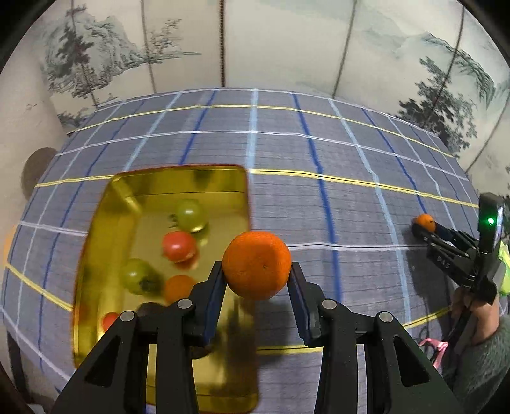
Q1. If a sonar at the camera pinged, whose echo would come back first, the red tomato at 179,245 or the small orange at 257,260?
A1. the small orange

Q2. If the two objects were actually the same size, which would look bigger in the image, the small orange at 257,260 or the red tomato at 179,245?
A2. the small orange

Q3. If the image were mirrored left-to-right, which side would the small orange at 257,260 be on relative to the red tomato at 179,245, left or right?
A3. left

